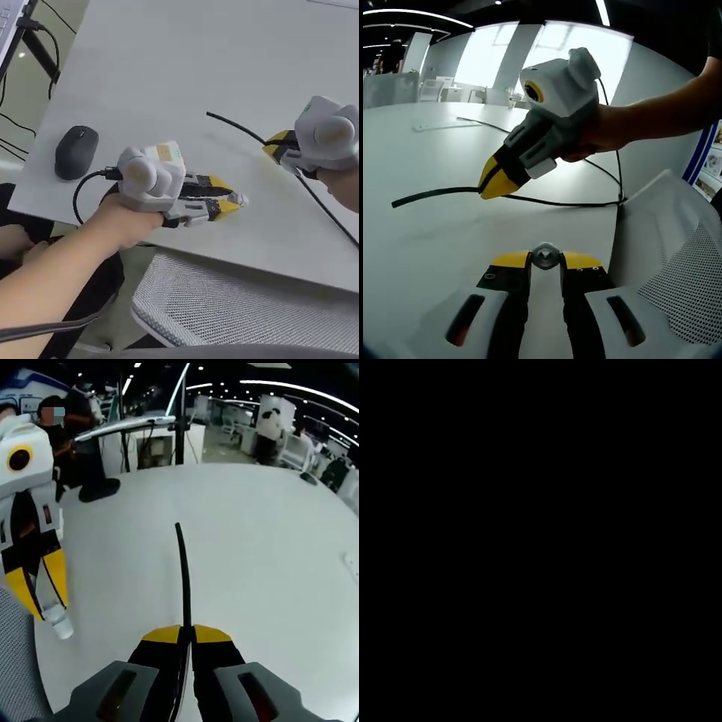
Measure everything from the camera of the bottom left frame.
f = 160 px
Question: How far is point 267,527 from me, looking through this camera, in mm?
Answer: around 261 mm

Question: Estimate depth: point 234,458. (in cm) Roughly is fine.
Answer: around 276 cm

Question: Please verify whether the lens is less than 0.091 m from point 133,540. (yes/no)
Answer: no

